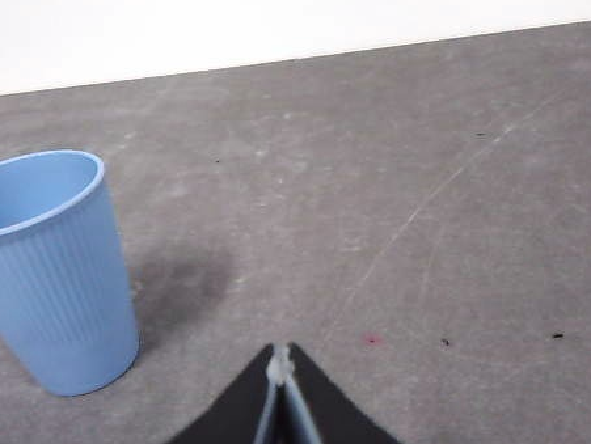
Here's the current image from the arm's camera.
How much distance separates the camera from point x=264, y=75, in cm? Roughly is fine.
~70cm
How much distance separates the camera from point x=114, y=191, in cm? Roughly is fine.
~49cm
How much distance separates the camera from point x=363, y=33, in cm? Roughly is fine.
~72cm
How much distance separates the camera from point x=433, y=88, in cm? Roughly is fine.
~59cm
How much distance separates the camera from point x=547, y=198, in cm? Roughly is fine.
~39cm
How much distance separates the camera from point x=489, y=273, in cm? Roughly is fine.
~33cm
